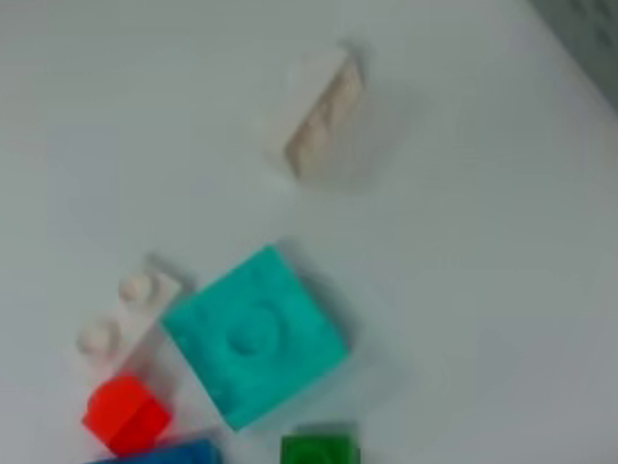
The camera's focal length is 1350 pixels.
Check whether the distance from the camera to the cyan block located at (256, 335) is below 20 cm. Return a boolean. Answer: False
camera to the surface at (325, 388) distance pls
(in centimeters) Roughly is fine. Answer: That's 31 cm.
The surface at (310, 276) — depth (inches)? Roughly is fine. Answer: About 13 in.
